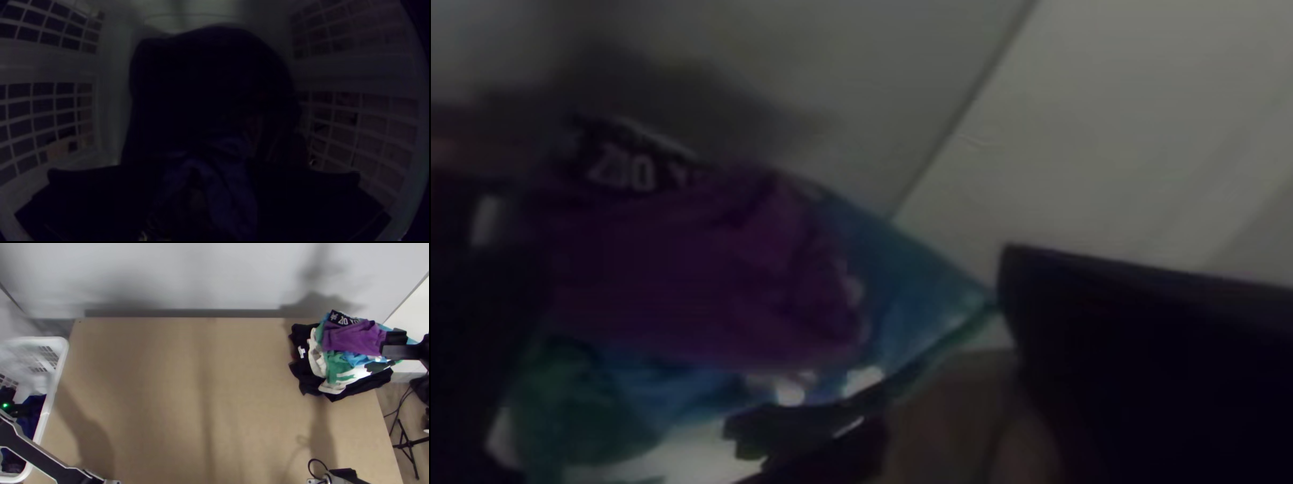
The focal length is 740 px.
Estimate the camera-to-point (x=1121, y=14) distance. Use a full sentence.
Point (x=1121, y=14) has a depth from the camera of 0.866 m.

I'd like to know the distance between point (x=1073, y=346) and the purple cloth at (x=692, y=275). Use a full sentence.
The actual distance between point (x=1073, y=346) and the purple cloth at (x=692, y=275) is close to 0.327 m.

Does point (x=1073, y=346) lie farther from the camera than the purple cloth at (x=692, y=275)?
no

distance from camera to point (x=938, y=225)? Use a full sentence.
The distance from the camera to point (x=938, y=225) is 1.180 m.

